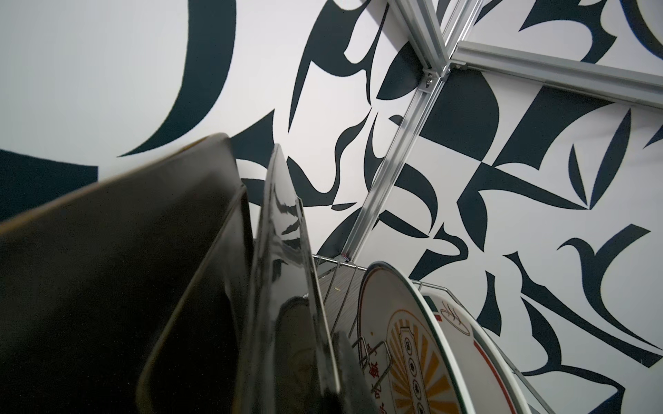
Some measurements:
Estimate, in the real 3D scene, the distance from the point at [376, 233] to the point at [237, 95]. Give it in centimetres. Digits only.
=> 45
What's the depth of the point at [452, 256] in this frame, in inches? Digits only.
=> 19
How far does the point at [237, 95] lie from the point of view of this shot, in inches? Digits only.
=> 8
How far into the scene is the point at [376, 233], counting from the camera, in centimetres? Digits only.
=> 57
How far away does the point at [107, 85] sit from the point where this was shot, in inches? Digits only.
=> 6
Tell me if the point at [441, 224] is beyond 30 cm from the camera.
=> Yes.
